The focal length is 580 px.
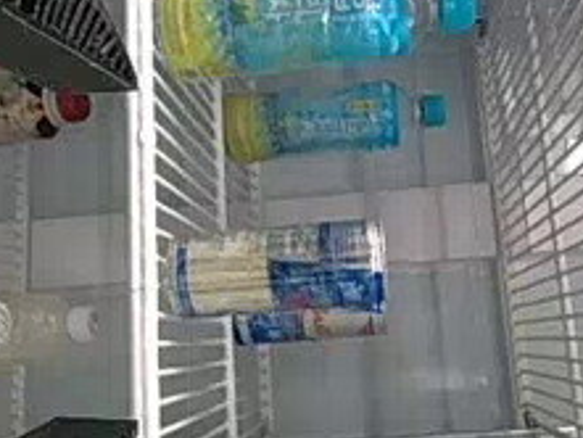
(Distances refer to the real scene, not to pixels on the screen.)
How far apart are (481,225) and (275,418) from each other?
31.6cm

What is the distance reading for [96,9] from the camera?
163 millimetres

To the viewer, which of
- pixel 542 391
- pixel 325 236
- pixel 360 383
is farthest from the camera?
pixel 360 383

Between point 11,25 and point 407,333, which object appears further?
point 407,333

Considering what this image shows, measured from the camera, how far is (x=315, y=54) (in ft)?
1.24

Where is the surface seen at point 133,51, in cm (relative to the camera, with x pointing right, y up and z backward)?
(-9.3, 9.9, -35.6)

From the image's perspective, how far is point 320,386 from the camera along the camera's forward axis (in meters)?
0.63

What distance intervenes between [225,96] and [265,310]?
0.27 metres

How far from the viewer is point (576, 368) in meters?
0.43

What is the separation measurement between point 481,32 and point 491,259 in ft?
0.87

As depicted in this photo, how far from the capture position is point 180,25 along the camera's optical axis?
14.89 inches

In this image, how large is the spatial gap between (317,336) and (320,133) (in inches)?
7.18

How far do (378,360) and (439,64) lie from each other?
361 mm

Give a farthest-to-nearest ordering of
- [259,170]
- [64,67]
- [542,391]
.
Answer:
[259,170] → [542,391] → [64,67]

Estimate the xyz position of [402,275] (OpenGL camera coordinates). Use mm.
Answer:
(128, -66, -649)

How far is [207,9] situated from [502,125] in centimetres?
38.0

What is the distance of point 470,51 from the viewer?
68.5cm

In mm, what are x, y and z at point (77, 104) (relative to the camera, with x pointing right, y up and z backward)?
(-210, 113, -597)

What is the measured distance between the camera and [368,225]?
347mm

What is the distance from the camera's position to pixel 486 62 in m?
0.66

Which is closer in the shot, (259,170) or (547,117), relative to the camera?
(547,117)

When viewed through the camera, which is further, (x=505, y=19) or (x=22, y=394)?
(x=22, y=394)

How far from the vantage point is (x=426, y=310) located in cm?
63.7
